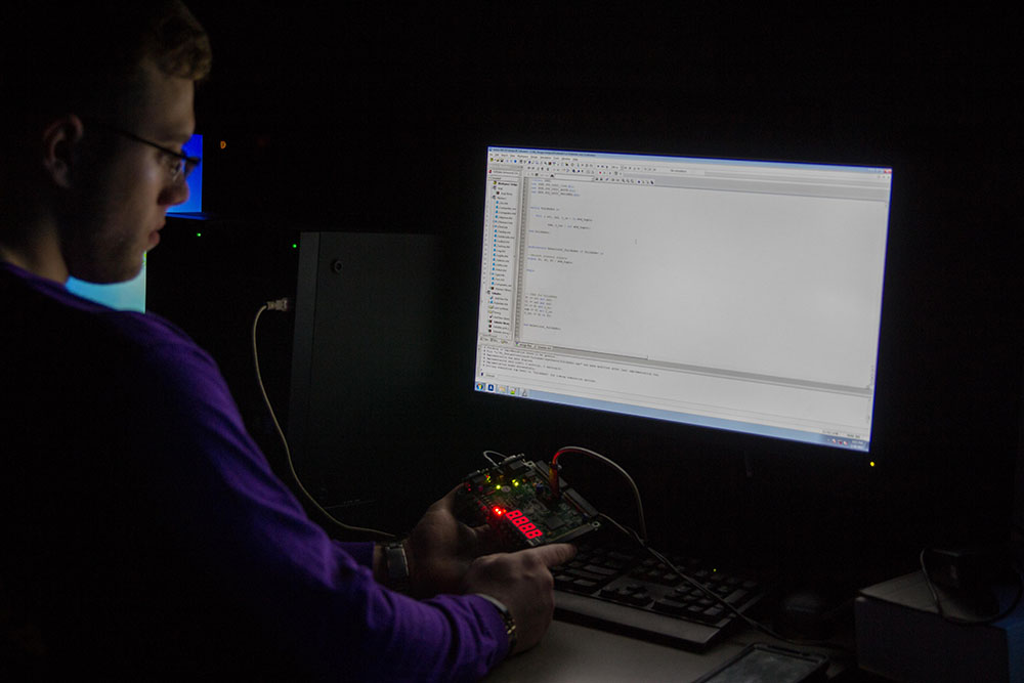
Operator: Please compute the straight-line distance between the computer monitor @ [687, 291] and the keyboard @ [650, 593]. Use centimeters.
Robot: Around 34.9 cm.
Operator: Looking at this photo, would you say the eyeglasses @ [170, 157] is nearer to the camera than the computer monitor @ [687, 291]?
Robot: yes
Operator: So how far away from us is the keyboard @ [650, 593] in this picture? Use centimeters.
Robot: Looks like 154.5 cm.
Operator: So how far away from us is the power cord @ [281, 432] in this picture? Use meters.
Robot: The power cord @ [281, 432] sits about 1.704 m away.
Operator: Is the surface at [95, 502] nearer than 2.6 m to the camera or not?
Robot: yes
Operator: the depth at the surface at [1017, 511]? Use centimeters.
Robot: Maybe 157.9 cm.
